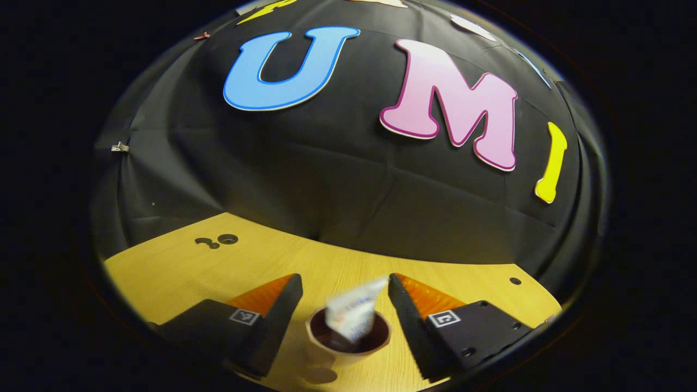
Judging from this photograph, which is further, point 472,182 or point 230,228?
point 230,228

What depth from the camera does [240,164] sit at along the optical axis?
0.360 m

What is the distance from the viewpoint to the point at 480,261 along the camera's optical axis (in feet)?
1.260

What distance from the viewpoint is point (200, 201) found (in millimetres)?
402

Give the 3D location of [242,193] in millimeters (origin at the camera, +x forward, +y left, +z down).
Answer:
(404, 280, -21)

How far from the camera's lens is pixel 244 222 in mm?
450

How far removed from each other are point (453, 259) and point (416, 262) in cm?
11.7

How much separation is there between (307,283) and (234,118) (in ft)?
1.436

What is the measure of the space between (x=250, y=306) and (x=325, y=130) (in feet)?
1.053

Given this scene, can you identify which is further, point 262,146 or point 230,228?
point 230,228

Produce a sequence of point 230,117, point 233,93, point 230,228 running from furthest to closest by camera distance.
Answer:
point 230,228 > point 230,117 > point 233,93

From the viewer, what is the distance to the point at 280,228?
446 mm

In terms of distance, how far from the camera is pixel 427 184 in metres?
0.323

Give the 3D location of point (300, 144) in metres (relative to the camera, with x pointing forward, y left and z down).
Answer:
(0.322, 0.094, -0.125)

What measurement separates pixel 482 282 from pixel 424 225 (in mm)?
266

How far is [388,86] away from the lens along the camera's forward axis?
25.7 centimetres

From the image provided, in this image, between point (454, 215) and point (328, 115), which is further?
point (454, 215)

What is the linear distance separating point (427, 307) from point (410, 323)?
0.050 ft

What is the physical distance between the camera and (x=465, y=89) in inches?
9.06

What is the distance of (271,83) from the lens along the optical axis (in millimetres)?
261

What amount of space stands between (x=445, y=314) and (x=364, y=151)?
0.306m

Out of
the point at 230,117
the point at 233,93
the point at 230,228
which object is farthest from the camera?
the point at 230,228

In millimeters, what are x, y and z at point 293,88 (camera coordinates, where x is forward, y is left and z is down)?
(267, 107, -251)
